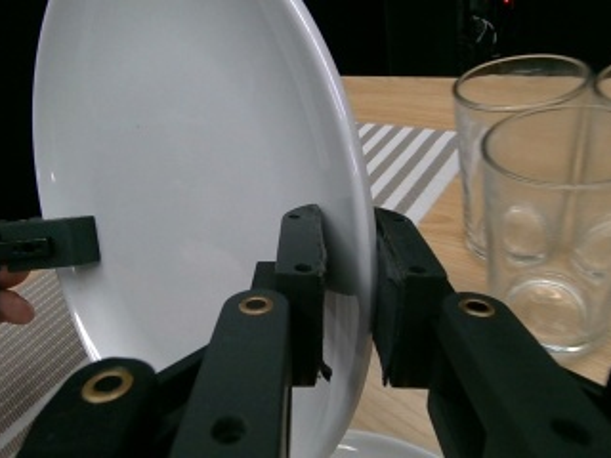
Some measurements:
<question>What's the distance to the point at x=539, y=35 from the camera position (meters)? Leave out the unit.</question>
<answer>1.652</answer>
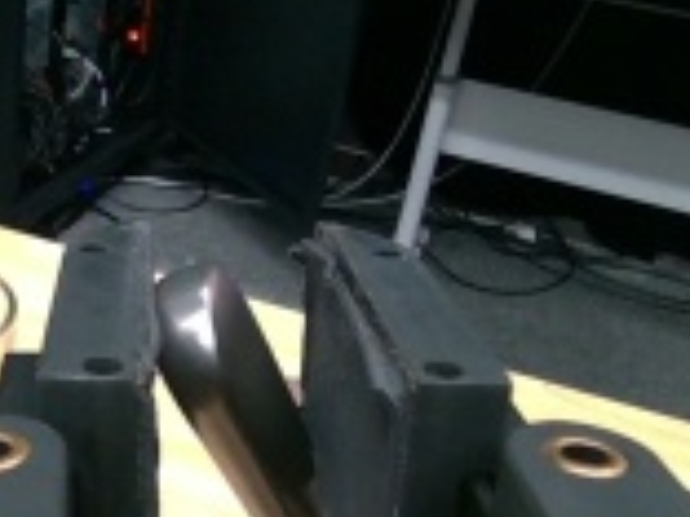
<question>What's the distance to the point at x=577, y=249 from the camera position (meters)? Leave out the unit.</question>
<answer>2.161</answer>
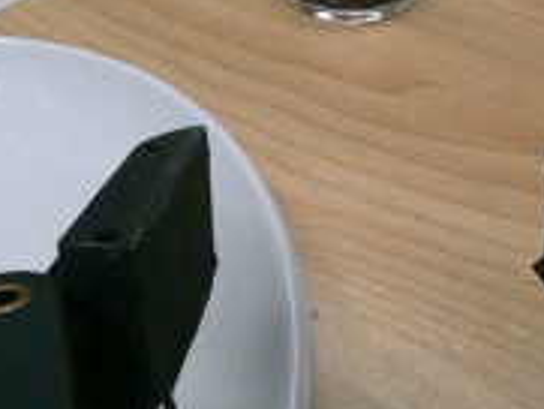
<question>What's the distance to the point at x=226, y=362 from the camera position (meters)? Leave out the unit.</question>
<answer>0.131</answer>
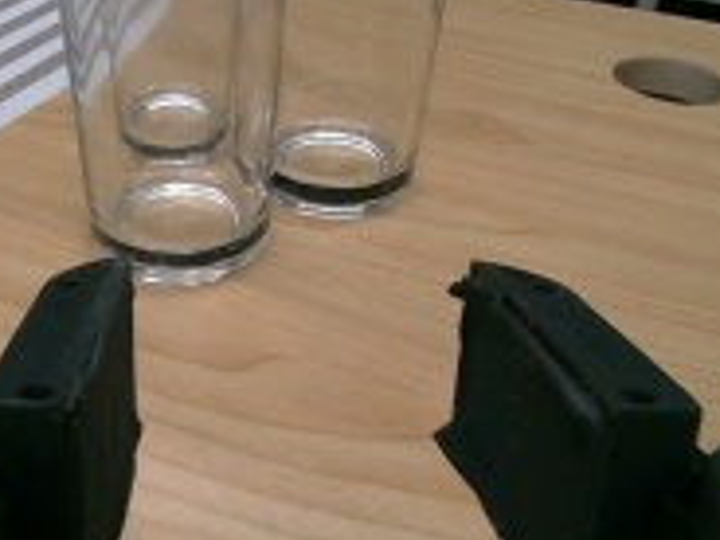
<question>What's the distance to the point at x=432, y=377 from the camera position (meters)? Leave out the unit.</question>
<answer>0.231</answer>
